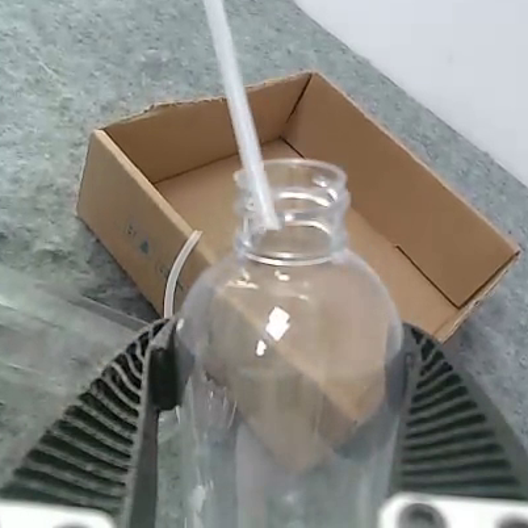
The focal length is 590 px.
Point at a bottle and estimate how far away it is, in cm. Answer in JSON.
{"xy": [288, 338], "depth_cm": 10.6}
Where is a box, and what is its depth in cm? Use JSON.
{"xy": [160, 166], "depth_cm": 29.8}
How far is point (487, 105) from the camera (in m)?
0.450
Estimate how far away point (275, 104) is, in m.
0.338
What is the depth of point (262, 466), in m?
0.111
